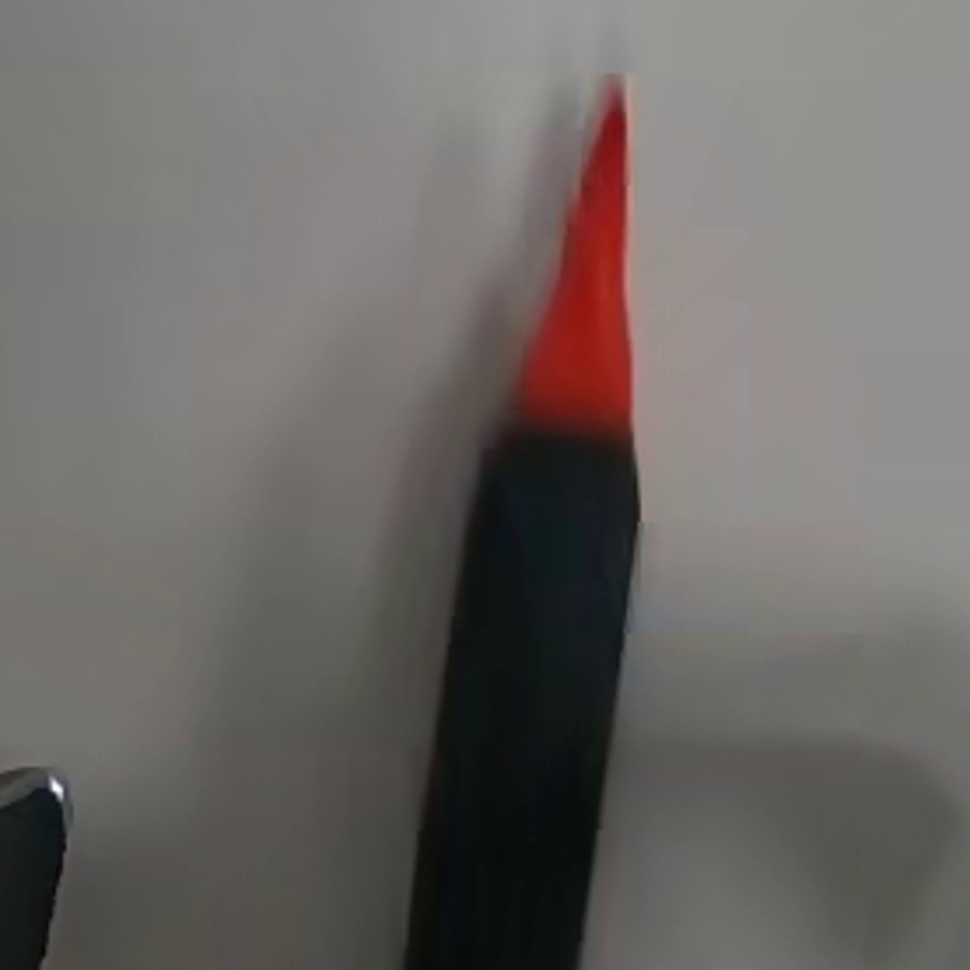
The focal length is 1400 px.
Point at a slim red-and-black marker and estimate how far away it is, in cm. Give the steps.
Position in the image: (520, 723)
Edge pixels: (426, 800), (599, 826)
Apparent size = sqrt((599 - 426)^2 + (826 - 800)^2) = 175 px
Real size ≈ 1.3 cm
Distance = focal length * real size / apparent size = 1400 * 1.3 / 175 = 10.4 cm
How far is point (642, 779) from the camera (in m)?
0.105
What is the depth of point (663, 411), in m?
0.104
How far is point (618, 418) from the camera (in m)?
0.101
